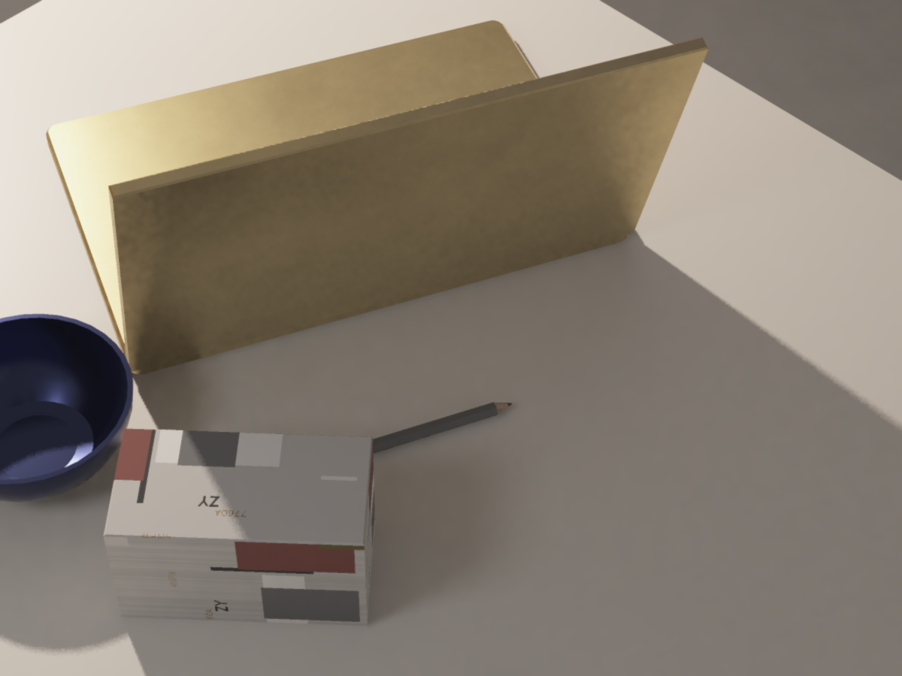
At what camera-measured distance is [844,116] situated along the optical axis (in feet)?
7.757

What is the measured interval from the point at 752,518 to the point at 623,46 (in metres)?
0.397

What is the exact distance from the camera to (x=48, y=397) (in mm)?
1043

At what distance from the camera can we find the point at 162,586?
93.3cm

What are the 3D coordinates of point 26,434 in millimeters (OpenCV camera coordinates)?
(-237, 54, 1029)

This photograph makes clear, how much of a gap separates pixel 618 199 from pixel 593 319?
2.89 inches

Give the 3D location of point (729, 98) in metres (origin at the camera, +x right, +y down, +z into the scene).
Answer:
(0.186, -0.160, 1.228)

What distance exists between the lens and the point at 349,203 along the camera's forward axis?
969mm

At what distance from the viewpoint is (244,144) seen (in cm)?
117.4

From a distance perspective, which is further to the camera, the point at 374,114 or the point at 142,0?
the point at 142,0

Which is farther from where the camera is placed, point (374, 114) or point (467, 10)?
point (467, 10)

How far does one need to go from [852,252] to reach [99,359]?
46.2cm

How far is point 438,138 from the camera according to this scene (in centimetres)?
94.1

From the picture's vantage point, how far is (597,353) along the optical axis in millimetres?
1080

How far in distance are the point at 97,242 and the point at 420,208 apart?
0.748 ft

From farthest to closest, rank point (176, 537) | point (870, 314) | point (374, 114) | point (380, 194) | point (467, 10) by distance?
1. point (467, 10)
2. point (374, 114)
3. point (870, 314)
4. point (380, 194)
5. point (176, 537)

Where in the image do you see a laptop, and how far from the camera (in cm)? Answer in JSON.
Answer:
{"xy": [358, 184], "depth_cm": 95.4}

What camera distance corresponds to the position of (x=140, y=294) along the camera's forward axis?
0.975m
